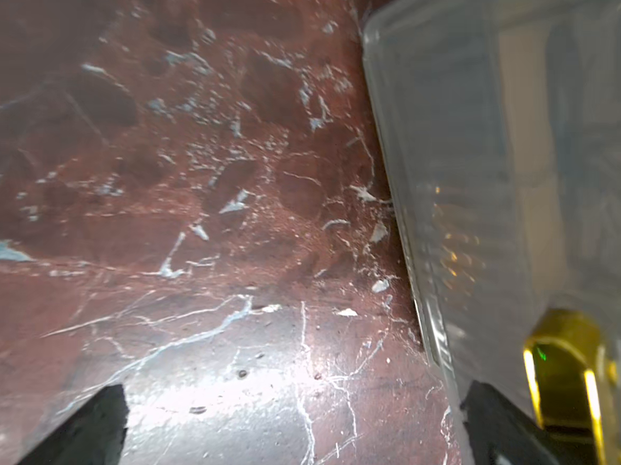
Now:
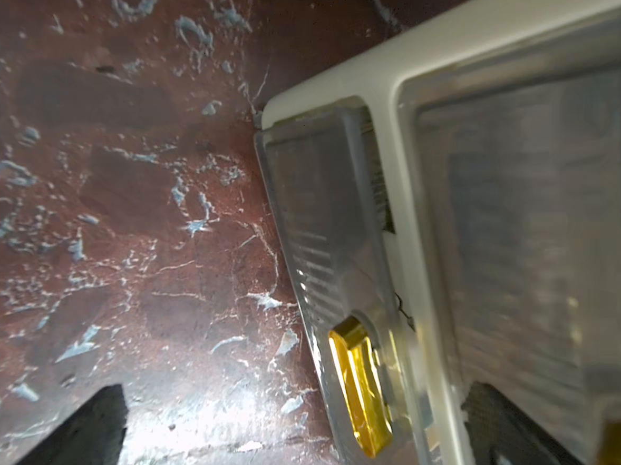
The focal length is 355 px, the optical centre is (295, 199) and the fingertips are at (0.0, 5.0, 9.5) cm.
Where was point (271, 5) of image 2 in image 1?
out of view
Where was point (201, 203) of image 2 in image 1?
[319, 104]
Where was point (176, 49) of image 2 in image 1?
out of view
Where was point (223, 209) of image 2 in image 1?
[335, 112]
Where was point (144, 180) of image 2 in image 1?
[281, 80]
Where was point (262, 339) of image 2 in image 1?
[360, 226]
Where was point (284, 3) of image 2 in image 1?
out of view
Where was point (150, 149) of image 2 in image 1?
[286, 56]
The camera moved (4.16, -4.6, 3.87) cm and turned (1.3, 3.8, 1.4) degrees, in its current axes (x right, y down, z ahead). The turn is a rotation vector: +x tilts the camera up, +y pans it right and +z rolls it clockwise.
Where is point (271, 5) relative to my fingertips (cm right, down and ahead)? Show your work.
In image 1: out of view, so can't triangulate
Depth by eye ≈ 17.2 cm
Right of the camera ≈ -1.2 cm
Down from the camera ≈ -8.8 cm
Offset = (right, down, depth) - fingertips = (-1.2, -8.8, 17.2) - (0.0, 5.0, 9.5) = (-1.2, -13.8, 7.7) cm
Between the fingers? no
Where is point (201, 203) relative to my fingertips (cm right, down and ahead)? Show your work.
In image 1: (319, 104)
Lens distortion: small
Corrected for the turn = (319, 104) rotated by (-1.3, -3.8, -1.4) degrees = (293, 113)
Disparity in x = 293 - 201 = 92 px
Pixels from centre = 293 - 295 = -2 px
Depth = (focal length · move right - pixels from centre · move ahead) / disparity = (355 · 4.16 - (-2) · 3.87) / 92 = (1476.8 - (-7.74)) / 92 = 1484.54 / 92 = 16.1 cm
Right of the camera = (x - centre x) · depth / focal length = (201 - 295) · 16.1 / 355 = -4.3 cm
Down from the camera = (y - centre y) · depth / focal length = (203 - 199) · 16.1 / 355 = 0.2 cm
Offset = (right, down, depth) - fingertips = (-4.3, 0.2, 16.1) - (0.0, 5.0, 9.5) = (-4.3, -4.8, 6.6) cm
Between the fingers? no
